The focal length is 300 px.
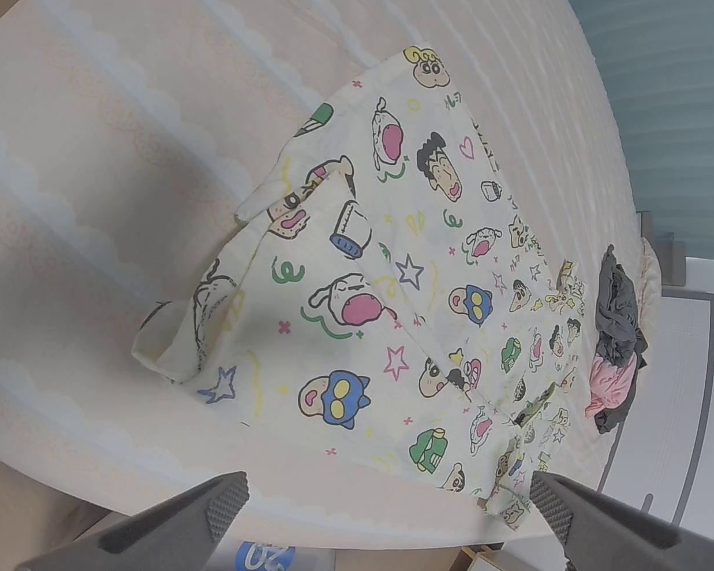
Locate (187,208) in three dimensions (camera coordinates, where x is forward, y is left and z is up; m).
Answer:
(0.151, 0.090, 0.043)

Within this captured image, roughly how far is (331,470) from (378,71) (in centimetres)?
30.9

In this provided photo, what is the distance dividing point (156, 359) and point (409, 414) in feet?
0.61

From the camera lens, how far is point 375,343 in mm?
195

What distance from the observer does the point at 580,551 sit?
4.5 centimetres

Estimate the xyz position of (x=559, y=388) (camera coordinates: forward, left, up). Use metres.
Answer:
(0.424, -0.346, -0.168)

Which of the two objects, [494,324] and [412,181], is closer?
[412,181]

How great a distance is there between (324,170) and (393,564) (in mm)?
1234

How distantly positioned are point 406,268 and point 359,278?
0.06m

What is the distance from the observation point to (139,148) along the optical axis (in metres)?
0.14

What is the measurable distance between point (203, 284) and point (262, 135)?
0.10 m

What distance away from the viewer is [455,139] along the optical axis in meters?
0.26

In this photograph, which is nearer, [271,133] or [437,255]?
[271,133]

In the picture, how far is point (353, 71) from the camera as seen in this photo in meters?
0.21

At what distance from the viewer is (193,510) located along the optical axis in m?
0.06

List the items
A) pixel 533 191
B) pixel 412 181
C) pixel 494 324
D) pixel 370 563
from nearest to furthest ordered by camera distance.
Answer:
pixel 412 181 < pixel 494 324 < pixel 533 191 < pixel 370 563

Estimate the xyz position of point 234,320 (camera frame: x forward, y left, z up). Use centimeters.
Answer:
(14.1, 6.0, -1.6)

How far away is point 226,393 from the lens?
144mm

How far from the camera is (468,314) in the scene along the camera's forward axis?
27.2 centimetres

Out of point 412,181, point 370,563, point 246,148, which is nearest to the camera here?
point 246,148

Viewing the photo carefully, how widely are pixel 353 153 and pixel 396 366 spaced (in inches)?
6.07

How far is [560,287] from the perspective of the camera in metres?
0.42

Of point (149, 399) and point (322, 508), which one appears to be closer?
point (149, 399)
